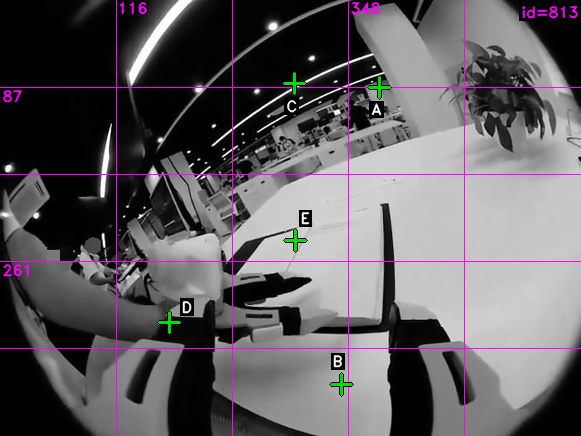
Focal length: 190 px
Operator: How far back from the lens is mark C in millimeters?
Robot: 4111
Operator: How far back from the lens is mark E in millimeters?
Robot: 475
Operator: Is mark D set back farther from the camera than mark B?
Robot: no
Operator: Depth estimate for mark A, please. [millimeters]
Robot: 5119
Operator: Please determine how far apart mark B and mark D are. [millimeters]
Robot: 172
